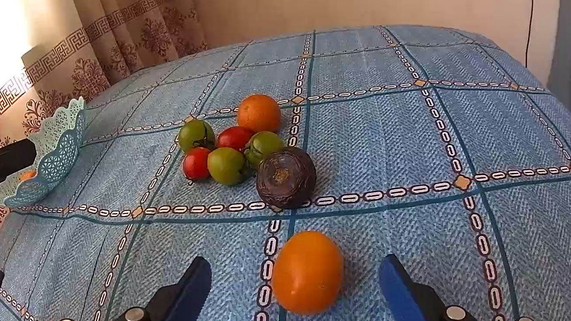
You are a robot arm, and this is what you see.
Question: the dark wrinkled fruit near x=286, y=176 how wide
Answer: Maybe 3.8 centimeters.

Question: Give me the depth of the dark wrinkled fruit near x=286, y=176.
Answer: 17.0 centimeters.

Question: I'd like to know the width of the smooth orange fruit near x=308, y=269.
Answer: About 3.3 centimeters across.

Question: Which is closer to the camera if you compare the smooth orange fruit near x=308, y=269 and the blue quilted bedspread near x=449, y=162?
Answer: That would be the smooth orange fruit.

